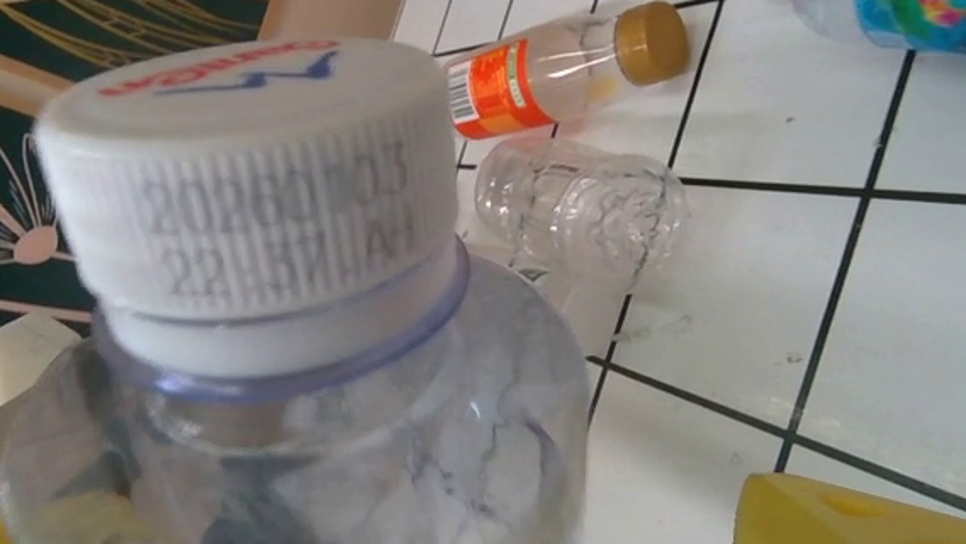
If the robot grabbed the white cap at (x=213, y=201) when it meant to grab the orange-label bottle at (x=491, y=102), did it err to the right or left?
left
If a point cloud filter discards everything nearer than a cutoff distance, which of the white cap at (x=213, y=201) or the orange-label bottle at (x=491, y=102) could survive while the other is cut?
the orange-label bottle
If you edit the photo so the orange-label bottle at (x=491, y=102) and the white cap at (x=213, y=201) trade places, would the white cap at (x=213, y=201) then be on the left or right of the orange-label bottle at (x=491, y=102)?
right
